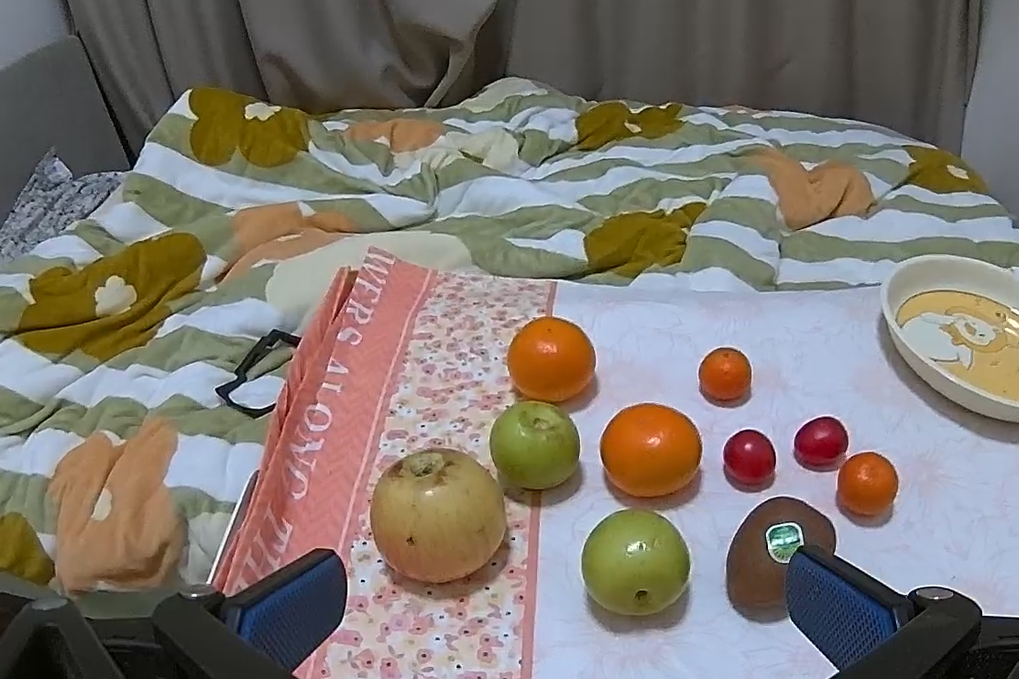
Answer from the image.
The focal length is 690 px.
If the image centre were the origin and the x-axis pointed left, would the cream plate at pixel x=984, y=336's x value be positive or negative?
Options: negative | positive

negative

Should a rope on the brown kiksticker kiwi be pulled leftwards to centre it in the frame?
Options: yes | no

yes

